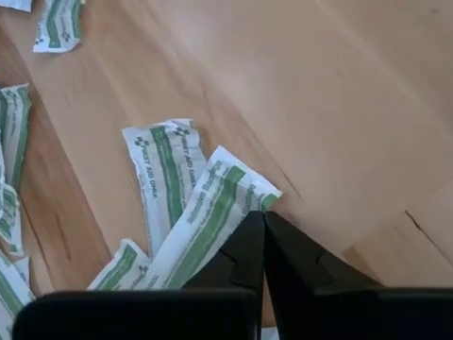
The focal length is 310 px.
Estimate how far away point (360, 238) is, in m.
0.092
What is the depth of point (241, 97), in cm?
11.3
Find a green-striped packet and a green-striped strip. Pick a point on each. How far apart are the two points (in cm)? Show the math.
Green-striped packet: pixel (234, 192), depth: about 11.0 cm
Green-striped strip: pixel (159, 132), depth: about 12.4 cm
Gap in the image plane: about 3.8 cm
Depth gap = 12.4 - 11.0 = 1.4 cm
Total distance = sqrt(gap in the image plane^2 + depth gap^2) = sqrt(3.8^2 + 1.4^2) = 4.0 cm
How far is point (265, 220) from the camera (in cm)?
9.7
